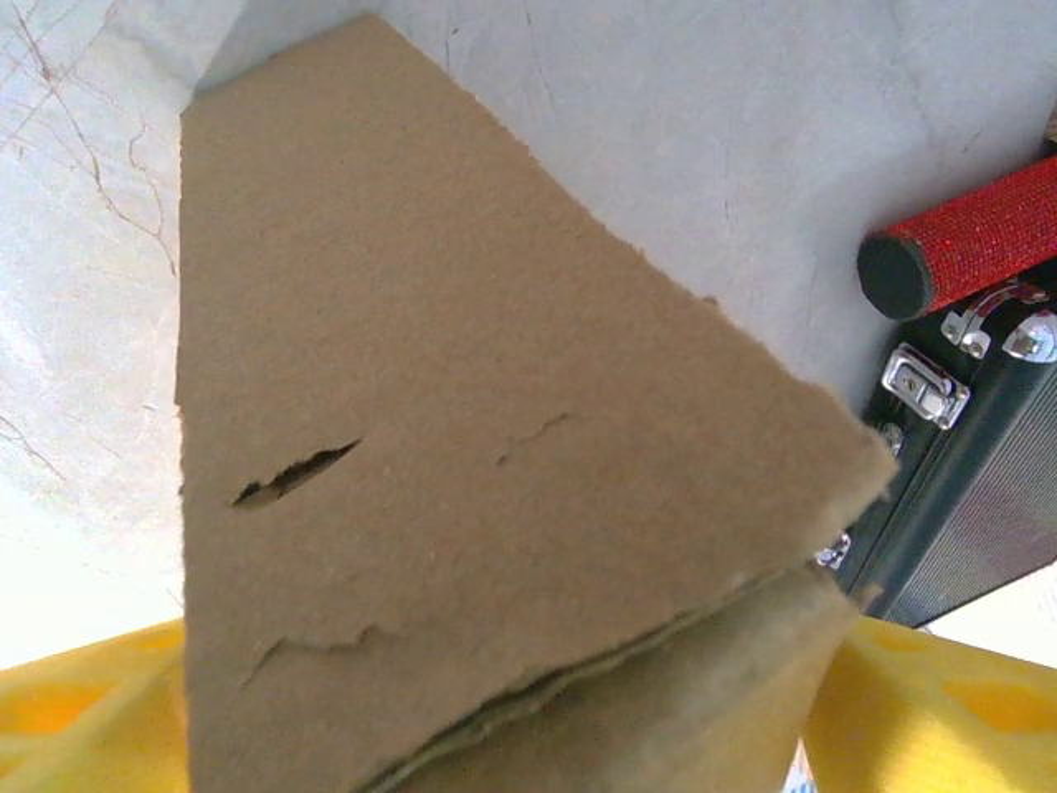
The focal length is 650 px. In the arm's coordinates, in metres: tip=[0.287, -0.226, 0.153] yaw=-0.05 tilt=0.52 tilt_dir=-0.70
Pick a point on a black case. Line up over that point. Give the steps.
Black case: pixel (963, 524)
Going straight down, the gripper lands at: (321, 226)
Error right in the image ≈ 0.286 m
Error up in the image ≈ -0.202 m
Image right, in the arm's axes = (cos(yaw), sin(yaw)) = (cos(-0.05), sin(-0.05)) = (0.999, -0.050)
Image up, in the arm's axes = (-sin(yaw), cos(yaw)) = (0.050, 0.999)
Move = error right × image right + error up × image up = 0.286 × (0.999, -0.050) + (-0.202) × (0.050, 0.999) = (0.276, -0.216) m
Goal = tip + move = (0.287, -0.226) + (0.276, -0.216) = (0.563, -0.442) m
Distance to move = √(0.276² + (-0.216)²) = 0.350 m
Lined up before the move (within 0.02 m)? 0.350 ≥ 0.02, so no
